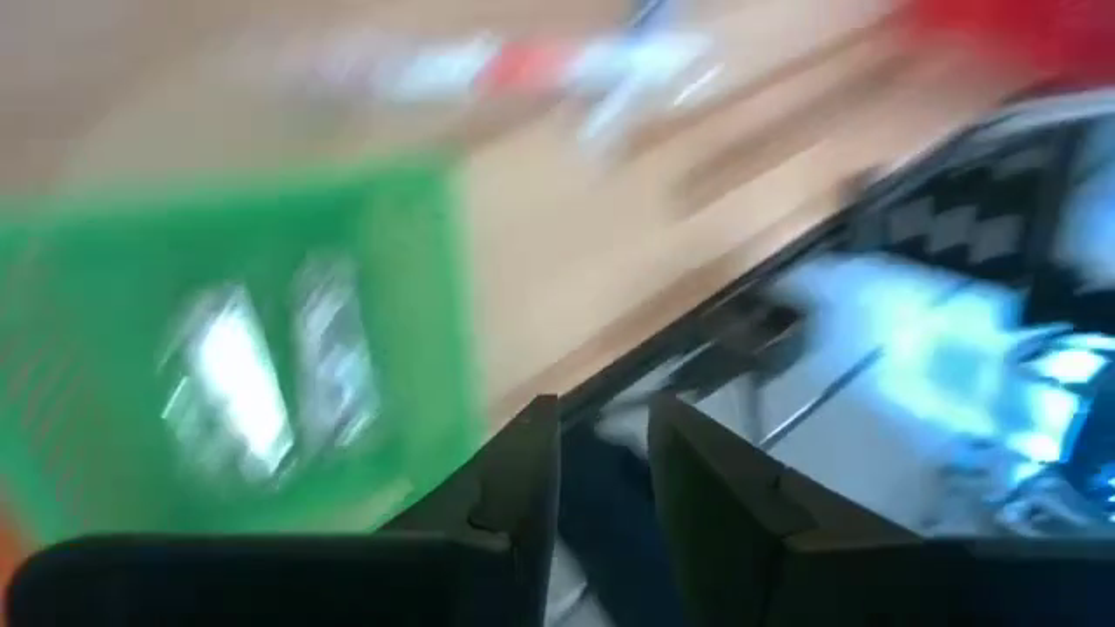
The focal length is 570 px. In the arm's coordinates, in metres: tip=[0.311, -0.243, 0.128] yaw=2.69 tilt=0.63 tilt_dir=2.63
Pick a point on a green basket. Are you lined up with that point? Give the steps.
Green basket: at (114, 258)
Spot straight below the gripper: (378, 263)
Offset right in the picture ≈ -0.076 m
Offset up in the picture ≈ 0.014 m
Picture right, in the arm's axes = (cos(yaw), sin(yaw)) = (cos(2.69), sin(2.69)) = (-0.900, 0.436)
Picture up, in the arm's axes = (-sin(yaw), cos(yaw)) = (-0.436, -0.900)
Move = offset right × picture right + offset up × picture up = -0.076 × (-0.900, 0.436) + 0.014 × (-0.436, -0.900) = (0.062, -0.046) m
Goal = tip + move = (0.311, -0.243) + (0.062, -0.046) = (0.373, -0.289) m
Distance to move = √(0.062² + (-0.046)²) = 0.077 m
Lined up (within 0.02 m)? 0.077 ≥ 0.02, so no
